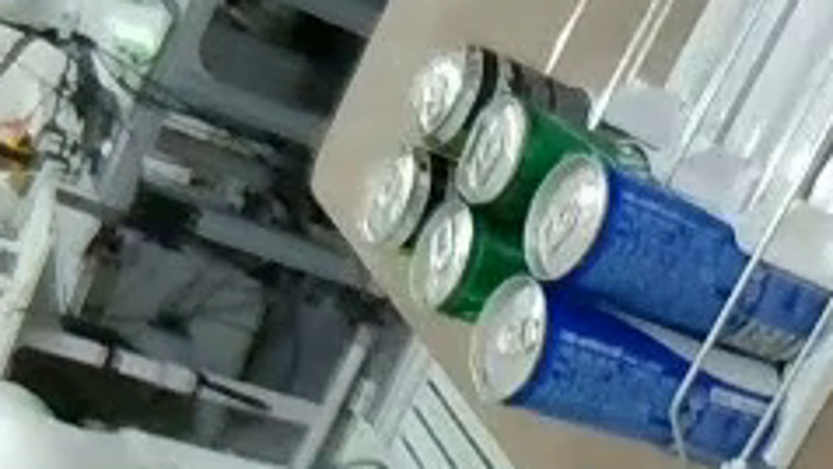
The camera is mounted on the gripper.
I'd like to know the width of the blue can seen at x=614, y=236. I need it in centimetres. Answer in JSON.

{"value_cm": 4.9}

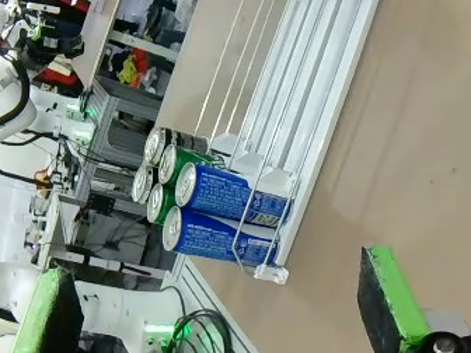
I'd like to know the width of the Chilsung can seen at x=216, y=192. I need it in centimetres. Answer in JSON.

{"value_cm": 4.9}

